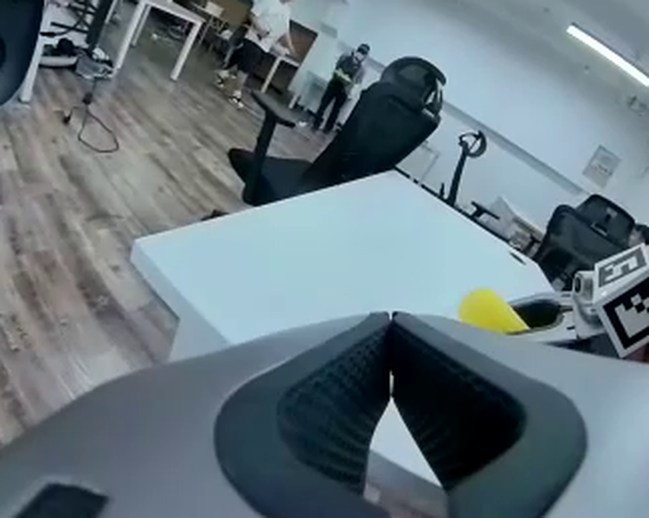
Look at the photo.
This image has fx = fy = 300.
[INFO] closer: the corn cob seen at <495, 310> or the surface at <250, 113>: the corn cob seen at <495, 310>
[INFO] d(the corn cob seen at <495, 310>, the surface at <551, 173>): 4.63m
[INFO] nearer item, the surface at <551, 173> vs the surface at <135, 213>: the surface at <135, 213>
